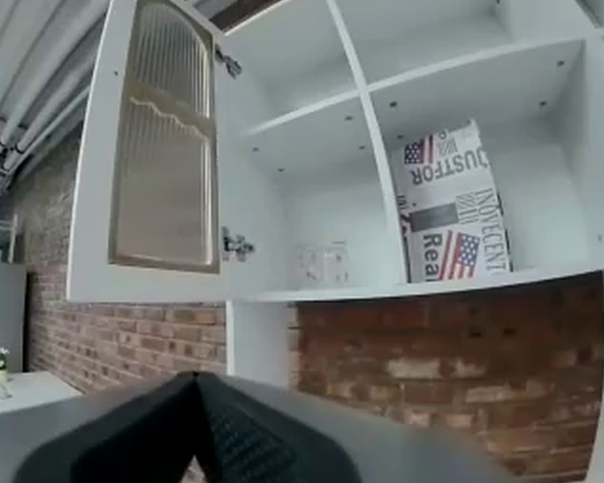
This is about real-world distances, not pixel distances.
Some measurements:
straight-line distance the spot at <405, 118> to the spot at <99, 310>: 145.8 cm
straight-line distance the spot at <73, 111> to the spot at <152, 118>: 186.0 cm
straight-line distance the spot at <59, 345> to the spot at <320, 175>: 178.2 cm
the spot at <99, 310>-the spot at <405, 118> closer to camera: the spot at <405, 118>
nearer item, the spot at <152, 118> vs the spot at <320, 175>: the spot at <152, 118>
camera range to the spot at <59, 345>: 128.2 cm
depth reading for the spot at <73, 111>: 145.7 cm
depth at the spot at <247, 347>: 54.5 cm
